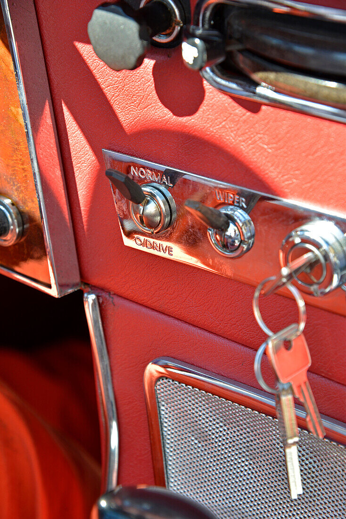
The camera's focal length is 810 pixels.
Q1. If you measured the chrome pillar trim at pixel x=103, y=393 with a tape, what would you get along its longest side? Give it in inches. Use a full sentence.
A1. The longest side of the chrome pillar trim at pixel x=103, y=393 is approximately 4 in.

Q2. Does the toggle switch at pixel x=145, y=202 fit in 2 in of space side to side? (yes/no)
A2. Yes.

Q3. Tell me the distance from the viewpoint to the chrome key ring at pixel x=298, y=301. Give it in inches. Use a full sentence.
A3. In camera coordinates, the chrome key ring at pixel x=298, y=301 has a depth of 12 in.

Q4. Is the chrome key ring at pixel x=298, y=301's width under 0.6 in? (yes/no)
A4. No.

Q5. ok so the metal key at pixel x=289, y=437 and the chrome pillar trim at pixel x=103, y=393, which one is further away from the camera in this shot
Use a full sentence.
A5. Between the metal key at pixel x=289, y=437 and the chrome pillar trim at pixel x=103, y=393, the one lying at greater depth is the chrome pillar trim.

